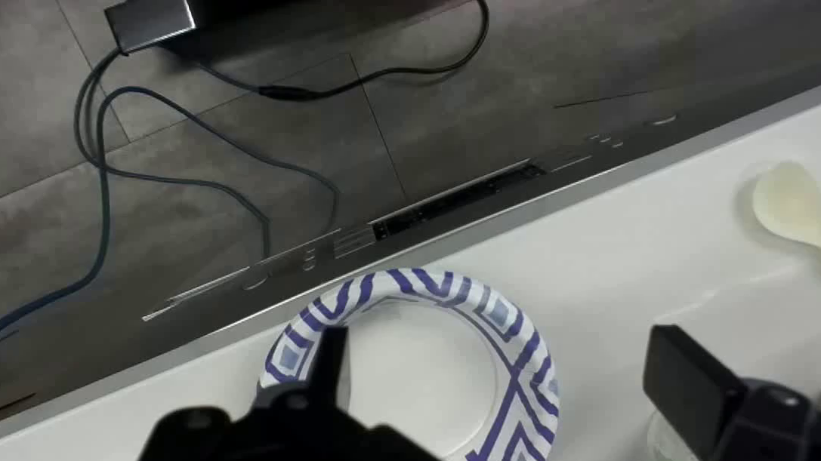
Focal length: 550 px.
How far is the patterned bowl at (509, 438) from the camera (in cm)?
27.6
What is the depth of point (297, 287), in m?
0.323
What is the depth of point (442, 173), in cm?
111.3
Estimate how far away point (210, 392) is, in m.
0.302
